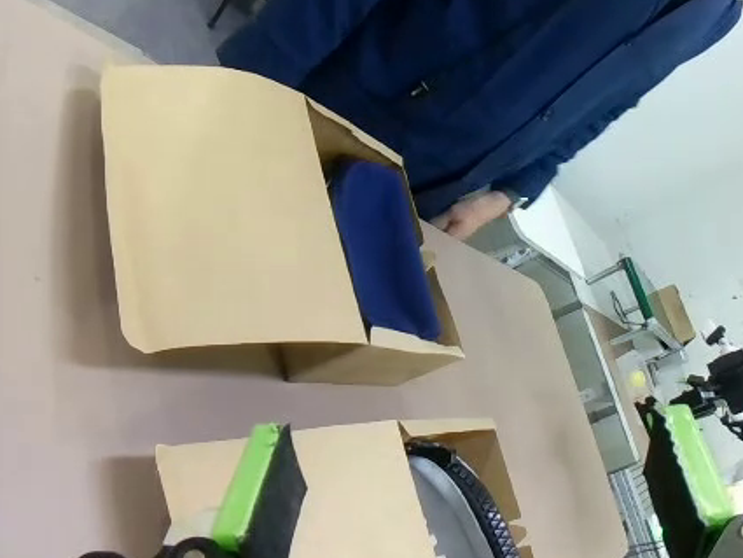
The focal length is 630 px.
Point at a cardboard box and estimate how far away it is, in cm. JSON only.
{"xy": [217, 154], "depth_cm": 44.1}
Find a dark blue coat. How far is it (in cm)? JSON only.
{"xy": [478, 23], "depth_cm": 73.7}
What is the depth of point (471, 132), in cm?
83.5
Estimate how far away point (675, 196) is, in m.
3.713
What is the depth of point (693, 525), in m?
0.104
